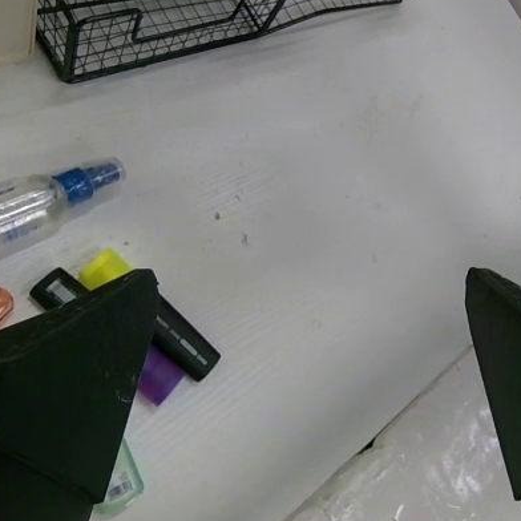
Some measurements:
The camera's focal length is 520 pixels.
| the black marker @ (x=185, y=340) lateral offset from the jaws | Left 0.087 m. |
| left or right from the gripper to the blue cap @ (x=76, y=185) | Left. |
| end effector to the black marker @ (x=185, y=340) axial | 0.072 m. |
| the blue cap @ (x=76, y=185) depth along approach from the fingertips | 0.143 m. |
